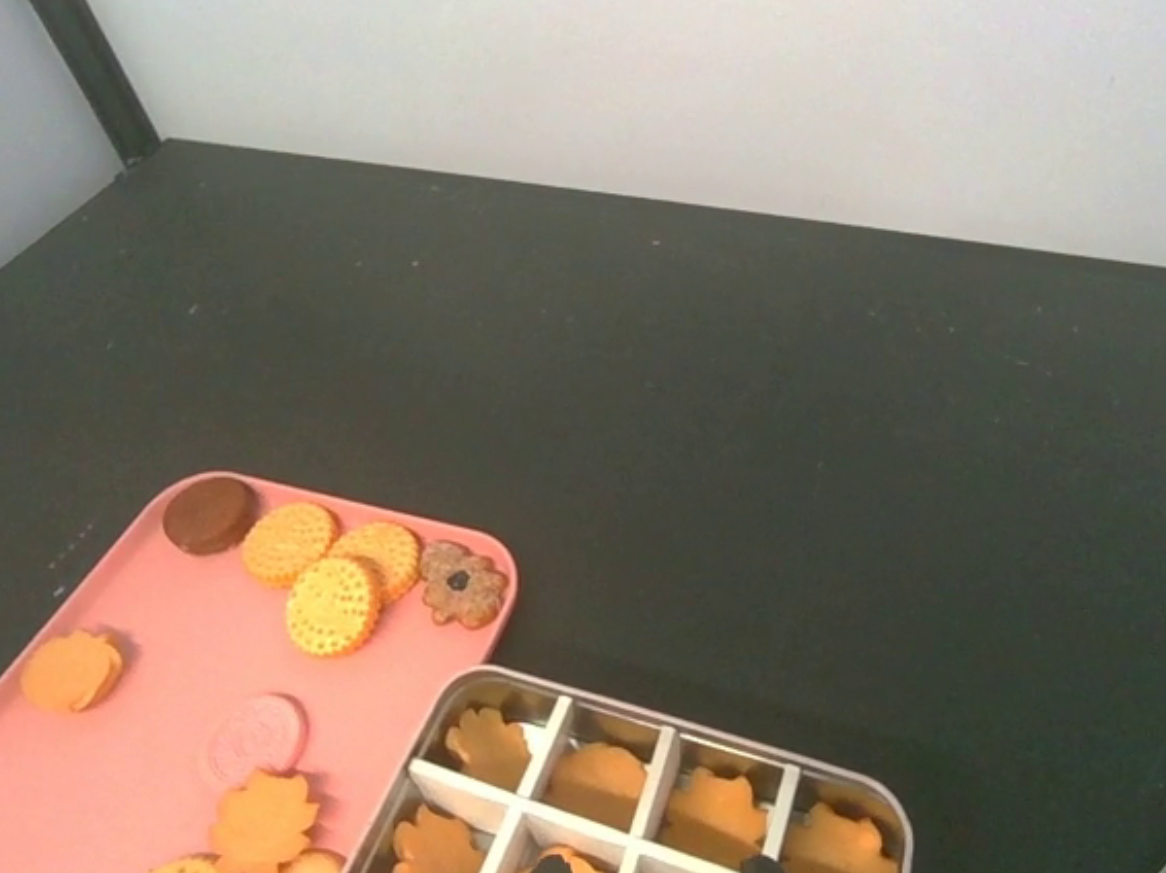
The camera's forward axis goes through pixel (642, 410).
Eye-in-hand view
**Question:** Find the orange cookie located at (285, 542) in the camera frame (x right, y up, z backward) and report its coordinates in centimetres.
**Answer:** (-18.2, -6.7, -45.4)

